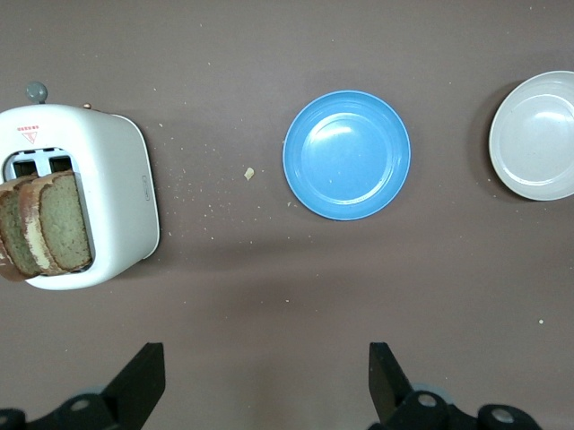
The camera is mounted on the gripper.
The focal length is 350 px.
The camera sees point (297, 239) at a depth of 58.3 centimeters.
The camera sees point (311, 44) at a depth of 53.2 centimeters.
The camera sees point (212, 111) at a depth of 54.5 centimeters.
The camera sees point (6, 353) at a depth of 60.8 centimeters.
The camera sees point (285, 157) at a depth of 53.9 centimeters.
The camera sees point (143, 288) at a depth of 59.2 centimeters.
